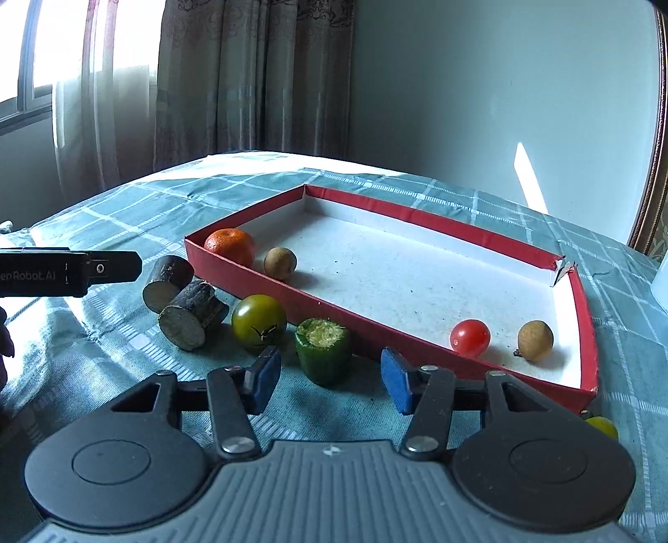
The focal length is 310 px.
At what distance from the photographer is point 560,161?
0.771 meters

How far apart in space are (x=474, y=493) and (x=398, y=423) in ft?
0.388

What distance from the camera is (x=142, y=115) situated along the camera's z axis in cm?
71.8

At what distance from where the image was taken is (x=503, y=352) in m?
0.196

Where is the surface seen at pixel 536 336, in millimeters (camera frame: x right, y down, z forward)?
(141, 40, 177)

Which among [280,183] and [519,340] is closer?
[519,340]

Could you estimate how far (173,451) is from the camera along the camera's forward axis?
0.050 metres

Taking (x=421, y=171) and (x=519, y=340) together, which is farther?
(x=421, y=171)

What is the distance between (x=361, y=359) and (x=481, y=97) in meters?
1.095

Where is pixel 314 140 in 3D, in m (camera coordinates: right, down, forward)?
(-0.067, -0.573, 1.212)

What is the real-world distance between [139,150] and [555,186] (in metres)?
1.336

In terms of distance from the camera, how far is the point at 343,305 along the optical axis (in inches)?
9.11

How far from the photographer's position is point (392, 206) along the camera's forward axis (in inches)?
13.15

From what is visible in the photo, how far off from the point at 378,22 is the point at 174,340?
139.7 cm

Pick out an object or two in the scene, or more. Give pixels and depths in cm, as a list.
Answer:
- red shallow box (438, 224): 31.6 cm
- green tomato (259, 320): 17.6 cm
- orange mandarin (230, 245): 23.7 cm
- red cherry tomato (471, 337): 18.1 cm

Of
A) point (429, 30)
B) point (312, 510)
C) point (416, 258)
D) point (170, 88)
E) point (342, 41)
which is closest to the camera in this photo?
point (312, 510)

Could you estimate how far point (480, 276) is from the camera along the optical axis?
279 mm

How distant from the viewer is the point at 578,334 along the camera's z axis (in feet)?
0.598
